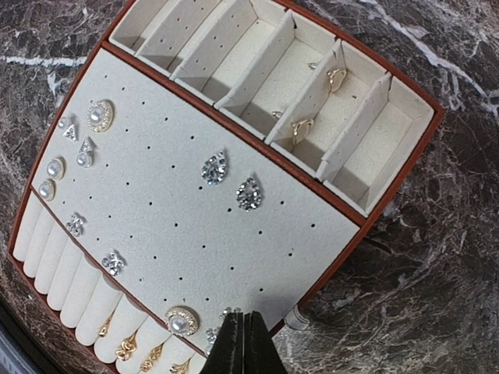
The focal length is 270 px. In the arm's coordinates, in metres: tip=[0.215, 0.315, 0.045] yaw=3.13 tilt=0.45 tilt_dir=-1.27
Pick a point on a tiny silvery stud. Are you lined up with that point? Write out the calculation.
Tiny silvery stud: pixel (56, 165)
Spot straight below the gripper: (253, 291)
Error right in the image ≈ -0.097 m
Error up in the image ≈ 0.064 m
Image right, in the arm's axes = (cos(yaw), sin(yaw)) = (cos(3.13), sin(3.13)) = (-1.000, 0.012)
Image up, in the arm's axes = (-sin(yaw), cos(yaw)) = (-0.012, -1.000)
Move = error right × image right + error up × image up = -0.097 × (-1.000, 0.012) + 0.064 × (-0.012, -1.000) = (0.096, -0.065) m
New position = tip + move = (0.215, 0.315) + (0.096, -0.065) = (0.311, 0.250) m
Length of the move = √(0.096² + (-0.065)²) = 0.116 m
Lined up (within 0.02 m)? 0.116 ≥ 0.02, so no
